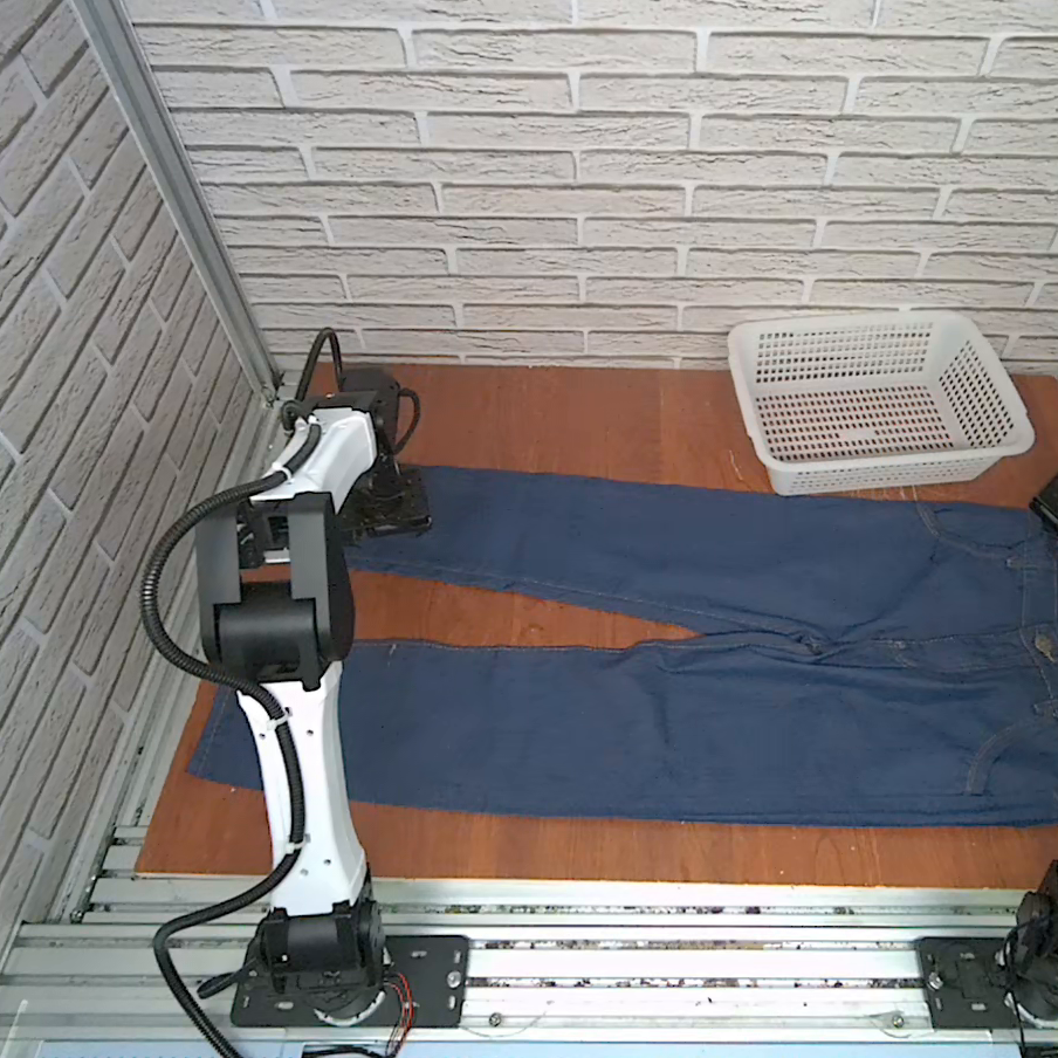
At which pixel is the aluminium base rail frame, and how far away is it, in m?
(940, 962), 0.765 m
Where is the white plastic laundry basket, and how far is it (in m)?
(913, 399), 1.229 m
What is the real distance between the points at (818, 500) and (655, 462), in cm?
22.3
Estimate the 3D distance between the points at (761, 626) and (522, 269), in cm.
56.4
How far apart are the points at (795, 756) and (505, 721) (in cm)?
31.2
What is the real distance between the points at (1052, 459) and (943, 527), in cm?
22.7
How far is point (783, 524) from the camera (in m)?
1.096
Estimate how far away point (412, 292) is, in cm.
117.3
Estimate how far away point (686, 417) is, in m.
1.212
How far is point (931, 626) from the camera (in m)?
0.982
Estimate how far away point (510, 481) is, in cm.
112.2
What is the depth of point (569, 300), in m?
1.181
